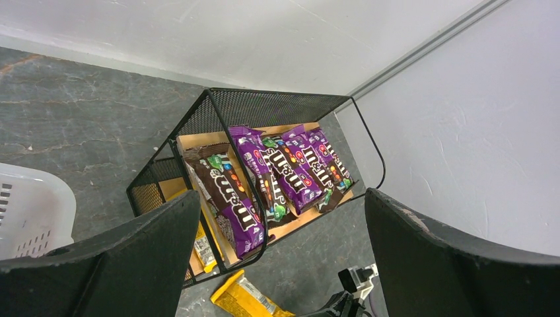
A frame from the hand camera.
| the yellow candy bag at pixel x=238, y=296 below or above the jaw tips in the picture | Below. |
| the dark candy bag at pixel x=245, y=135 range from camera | 346 mm. |
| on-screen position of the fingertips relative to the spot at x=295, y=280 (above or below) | Above. |
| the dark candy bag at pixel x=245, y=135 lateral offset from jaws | 43 mm to the left. |
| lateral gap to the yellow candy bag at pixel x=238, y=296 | 68 mm to the left. |
